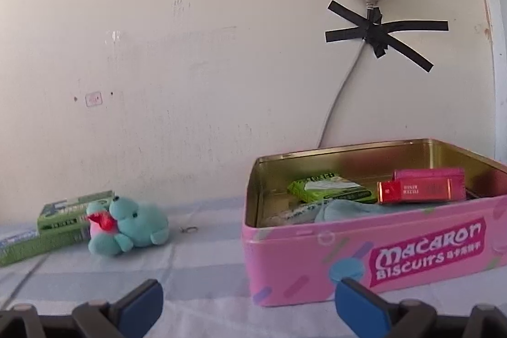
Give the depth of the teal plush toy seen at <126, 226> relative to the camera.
39.7 cm

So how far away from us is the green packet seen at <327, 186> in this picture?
46.5 cm

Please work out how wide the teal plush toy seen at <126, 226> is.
6.6 cm

